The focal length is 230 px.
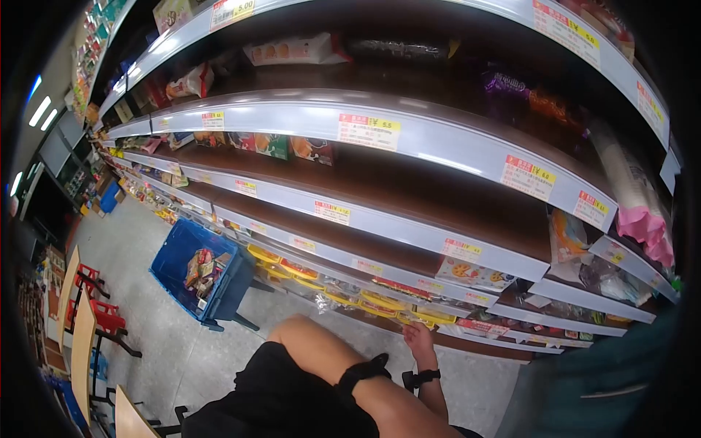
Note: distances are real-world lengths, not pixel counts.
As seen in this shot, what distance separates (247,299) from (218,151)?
55.04 inches

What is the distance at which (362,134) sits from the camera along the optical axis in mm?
213

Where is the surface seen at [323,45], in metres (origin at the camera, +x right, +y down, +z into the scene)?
(-0.036, -0.266, 0.254)

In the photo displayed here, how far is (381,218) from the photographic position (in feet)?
1.135

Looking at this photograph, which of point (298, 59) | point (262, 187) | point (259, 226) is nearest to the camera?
point (298, 59)

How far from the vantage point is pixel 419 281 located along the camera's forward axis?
0.492 meters

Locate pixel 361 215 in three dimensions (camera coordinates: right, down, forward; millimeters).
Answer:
(22, -14, 357)

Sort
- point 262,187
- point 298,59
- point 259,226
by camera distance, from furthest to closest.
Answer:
point 259,226 > point 262,187 > point 298,59

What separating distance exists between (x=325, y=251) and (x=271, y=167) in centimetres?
23.9

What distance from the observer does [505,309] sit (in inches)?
17.88

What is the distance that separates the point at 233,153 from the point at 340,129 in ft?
1.341

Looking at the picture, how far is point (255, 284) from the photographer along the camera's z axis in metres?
1.498

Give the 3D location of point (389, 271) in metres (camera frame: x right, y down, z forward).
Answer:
(0.097, 0.109, 0.510)

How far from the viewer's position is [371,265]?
519 millimetres

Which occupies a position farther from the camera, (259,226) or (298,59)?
(259,226)

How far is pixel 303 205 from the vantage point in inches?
15.26

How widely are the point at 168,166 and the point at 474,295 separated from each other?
958 mm

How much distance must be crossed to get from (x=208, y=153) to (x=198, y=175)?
9.3cm

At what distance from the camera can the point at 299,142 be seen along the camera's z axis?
39.6 cm

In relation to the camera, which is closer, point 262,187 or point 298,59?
point 298,59

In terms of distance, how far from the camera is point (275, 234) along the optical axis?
596 millimetres

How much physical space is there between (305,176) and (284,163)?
0.186ft
